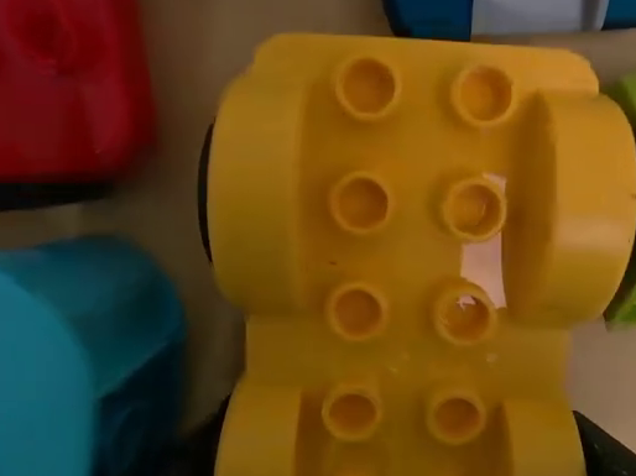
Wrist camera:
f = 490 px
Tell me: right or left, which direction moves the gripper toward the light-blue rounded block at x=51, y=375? left
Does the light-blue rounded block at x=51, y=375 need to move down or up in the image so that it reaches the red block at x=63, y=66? up
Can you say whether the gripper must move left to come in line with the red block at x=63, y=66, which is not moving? yes
